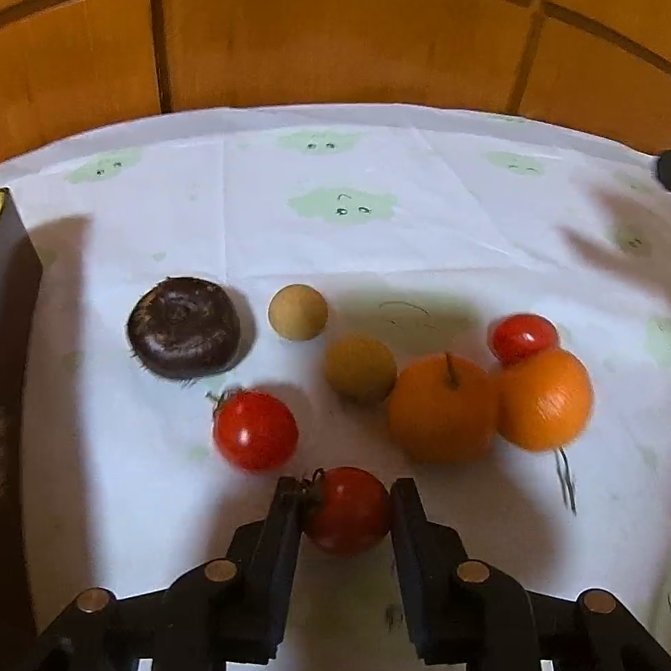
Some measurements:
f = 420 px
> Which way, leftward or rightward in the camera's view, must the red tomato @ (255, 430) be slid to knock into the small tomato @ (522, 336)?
rightward
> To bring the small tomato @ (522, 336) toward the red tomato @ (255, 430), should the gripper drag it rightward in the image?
no
